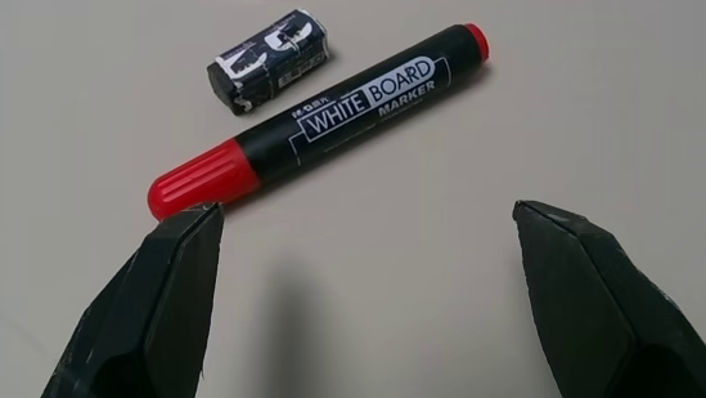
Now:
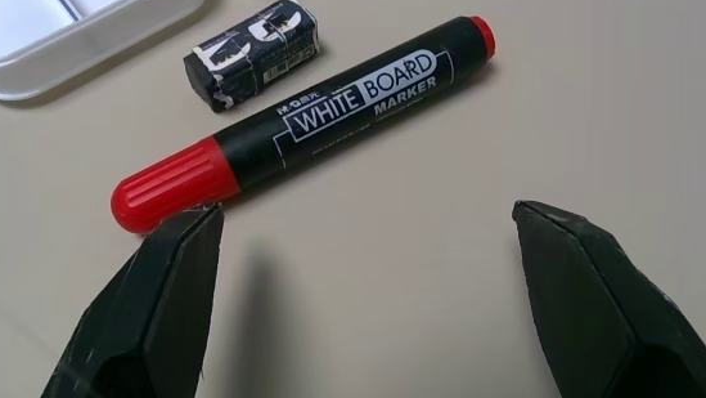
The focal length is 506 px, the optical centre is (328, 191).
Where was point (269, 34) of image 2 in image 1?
[283, 43]
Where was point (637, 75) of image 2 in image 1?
[623, 74]
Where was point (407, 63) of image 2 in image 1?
[407, 69]
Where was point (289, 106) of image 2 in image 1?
[303, 110]
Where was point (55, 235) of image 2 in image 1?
[97, 227]
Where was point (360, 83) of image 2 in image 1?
[366, 88]
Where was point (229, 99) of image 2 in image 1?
[248, 103]
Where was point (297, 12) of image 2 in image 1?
[308, 23]
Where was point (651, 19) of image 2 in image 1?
[638, 21]
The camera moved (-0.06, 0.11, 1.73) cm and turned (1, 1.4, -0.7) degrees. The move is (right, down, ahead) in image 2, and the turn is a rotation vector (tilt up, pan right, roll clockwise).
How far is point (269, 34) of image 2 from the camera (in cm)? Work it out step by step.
Match in image 1: (283, 43)
Lens distortion: small
Without the rotation = (283, 43) rotated by (-1, -1.4, 0.7) degrees = (273, 52)
Disparity in y = 52 - 34 = 18 px
Pixels from centre = 52 - 191 = -139 px
Depth = (focal length · move down - pixels from centre · move ahead) / disparity = (506 · 0.11 - (-139) · 1.73) / 18 = (55.66 - (-240.47)) / 18 = 296.13 / 18 = 16.5 cm
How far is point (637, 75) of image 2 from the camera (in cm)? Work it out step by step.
Match in image 1: (623, 74)
Lens distortion: small
Without the rotation = (623, 74) rotated by (-1, -1.4, 0.7) degrees = (607, 88)
Disparity in x = 607 - 637 = -30 px
Pixels from centre = 607 - 328 = 279 px
Depth = (focal length · move right - pixels from centre · move ahead) / disparity = (506 · (-0.06) - 279 · 1.73) / (-30) = (-30.36 - 482.67) / (-30) = -513.03 / (-30) = 17.1 cm
